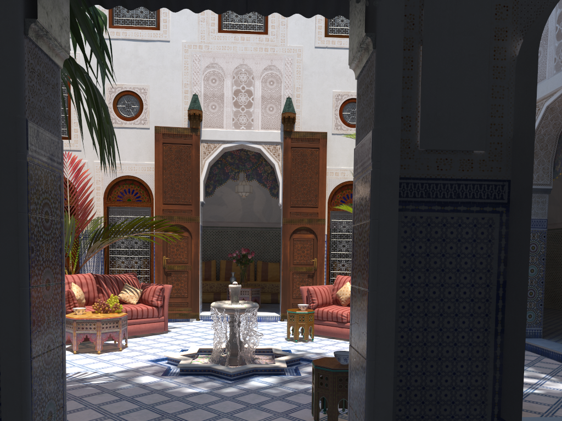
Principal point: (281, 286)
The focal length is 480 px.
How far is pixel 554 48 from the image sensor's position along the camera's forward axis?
4.30 metres

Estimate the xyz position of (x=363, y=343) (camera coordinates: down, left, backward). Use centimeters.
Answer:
(19, -28, -162)

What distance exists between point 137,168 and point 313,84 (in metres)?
2.56

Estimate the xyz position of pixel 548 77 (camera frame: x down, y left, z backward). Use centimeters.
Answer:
(-191, -243, -437)

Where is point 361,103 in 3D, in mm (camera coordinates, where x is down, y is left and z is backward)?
(-652, -288, -1711)

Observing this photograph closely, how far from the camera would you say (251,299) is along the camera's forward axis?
7225 millimetres

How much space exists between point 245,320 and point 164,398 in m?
1.12

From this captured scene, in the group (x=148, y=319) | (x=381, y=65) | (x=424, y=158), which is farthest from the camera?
(x=148, y=319)

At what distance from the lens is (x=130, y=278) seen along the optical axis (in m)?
5.56

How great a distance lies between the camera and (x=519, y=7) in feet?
5.94

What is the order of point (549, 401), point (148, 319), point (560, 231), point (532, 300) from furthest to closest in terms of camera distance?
point (560, 231) > point (148, 319) > point (532, 300) > point (549, 401)

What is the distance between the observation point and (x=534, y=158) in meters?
4.71

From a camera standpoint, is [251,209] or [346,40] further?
[251,209]

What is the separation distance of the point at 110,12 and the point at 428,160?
5916 mm

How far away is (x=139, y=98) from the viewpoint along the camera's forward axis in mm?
6210

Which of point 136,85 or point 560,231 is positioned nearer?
point 136,85

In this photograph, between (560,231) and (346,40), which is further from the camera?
(560,231)

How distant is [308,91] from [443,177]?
16.4ft

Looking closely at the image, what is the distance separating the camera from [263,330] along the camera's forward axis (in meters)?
5.69

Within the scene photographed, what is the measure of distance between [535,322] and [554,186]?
13.7 feet

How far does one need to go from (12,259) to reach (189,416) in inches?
57.0

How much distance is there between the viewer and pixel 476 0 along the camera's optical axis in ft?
5.88

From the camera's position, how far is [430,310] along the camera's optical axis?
1864 mm
